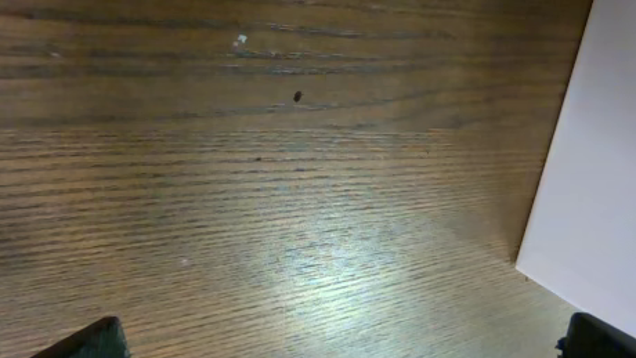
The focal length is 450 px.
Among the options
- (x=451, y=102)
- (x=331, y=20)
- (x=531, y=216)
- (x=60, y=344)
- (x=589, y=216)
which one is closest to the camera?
(x=60, y=344)

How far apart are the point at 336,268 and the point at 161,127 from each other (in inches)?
2.98

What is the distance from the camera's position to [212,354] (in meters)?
0.142

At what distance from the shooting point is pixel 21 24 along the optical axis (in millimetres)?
90

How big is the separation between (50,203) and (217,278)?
0.048 meters

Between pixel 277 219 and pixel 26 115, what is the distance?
0.066 metres

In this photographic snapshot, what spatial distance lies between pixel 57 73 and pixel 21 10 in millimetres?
13

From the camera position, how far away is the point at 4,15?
8.8 cm

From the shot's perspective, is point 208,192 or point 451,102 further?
point 451,102

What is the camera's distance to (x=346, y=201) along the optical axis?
14.5 centimetres

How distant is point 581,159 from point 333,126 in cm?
11.1

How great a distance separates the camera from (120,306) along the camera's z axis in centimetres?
12.1

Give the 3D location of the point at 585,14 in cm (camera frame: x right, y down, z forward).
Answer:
(10.5, -6.5, 16.8)

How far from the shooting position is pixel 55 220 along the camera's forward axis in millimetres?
106

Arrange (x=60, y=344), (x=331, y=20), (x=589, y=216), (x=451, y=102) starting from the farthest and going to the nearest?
(x=589, y=216) > (x=451, y=102) > (x=331, y=20) > (x=60, y=344)

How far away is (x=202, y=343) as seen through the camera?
13.8 cm

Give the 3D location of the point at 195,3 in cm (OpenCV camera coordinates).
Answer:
(-2.7, -3.9, 10.3)

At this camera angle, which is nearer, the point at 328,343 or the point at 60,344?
the point at 60,344

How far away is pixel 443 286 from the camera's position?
188 mm

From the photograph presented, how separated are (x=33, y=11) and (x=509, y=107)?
149mm

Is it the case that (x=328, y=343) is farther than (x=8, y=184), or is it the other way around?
(x=328, y=343)

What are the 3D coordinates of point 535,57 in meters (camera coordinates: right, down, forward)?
(0.082, -0.046, 0.164)

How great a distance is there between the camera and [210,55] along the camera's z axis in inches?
4.27
